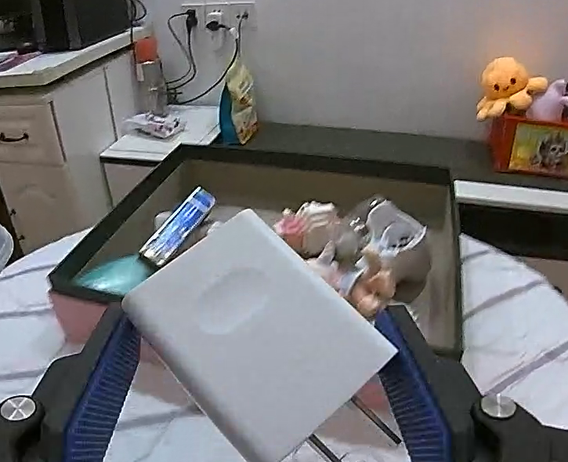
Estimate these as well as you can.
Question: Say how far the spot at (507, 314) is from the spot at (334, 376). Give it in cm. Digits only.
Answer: 29.4

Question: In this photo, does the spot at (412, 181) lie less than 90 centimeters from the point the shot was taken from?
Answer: yes

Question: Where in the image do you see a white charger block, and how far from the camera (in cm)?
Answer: (259, 334), 9.8 centimeters

